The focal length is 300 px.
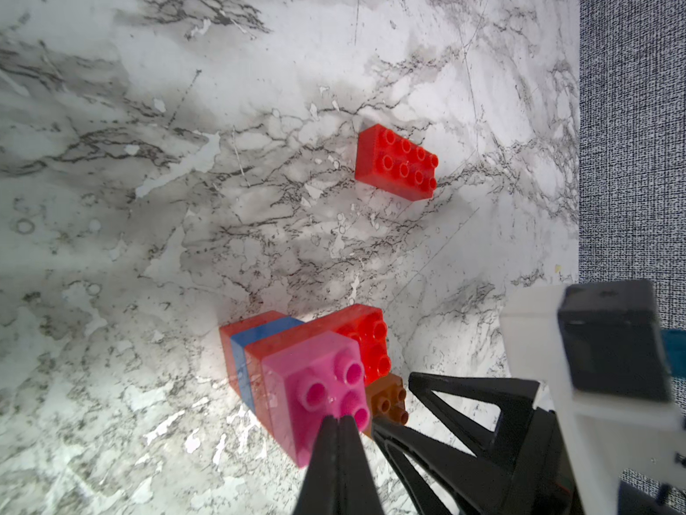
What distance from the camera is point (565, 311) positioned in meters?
0.096

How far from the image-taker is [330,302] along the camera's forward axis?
0.189 meters

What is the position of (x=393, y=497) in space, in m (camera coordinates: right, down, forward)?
(0.039, 0.177, 0.231)

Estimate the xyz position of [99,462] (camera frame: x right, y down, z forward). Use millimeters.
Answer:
(-101, 79, 117)

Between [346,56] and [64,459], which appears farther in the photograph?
[346,56]

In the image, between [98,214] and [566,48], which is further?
[566,48]

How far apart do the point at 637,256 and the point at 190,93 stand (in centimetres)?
67.3

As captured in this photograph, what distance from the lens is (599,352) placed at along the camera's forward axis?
0.093 metres

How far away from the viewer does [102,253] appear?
4.60 inches

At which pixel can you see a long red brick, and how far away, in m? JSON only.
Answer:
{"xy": [397, 164], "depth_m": 0.197}

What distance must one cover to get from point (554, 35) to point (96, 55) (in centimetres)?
51.2

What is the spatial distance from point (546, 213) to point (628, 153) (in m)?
0.245

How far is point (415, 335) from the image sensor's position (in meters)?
0.243

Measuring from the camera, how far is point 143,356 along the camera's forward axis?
4.97 inches

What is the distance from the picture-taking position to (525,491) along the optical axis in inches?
4.57

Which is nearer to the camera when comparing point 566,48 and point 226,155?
point 226,155

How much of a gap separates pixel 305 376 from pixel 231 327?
0.067 meters

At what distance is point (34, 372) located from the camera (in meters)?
0.105
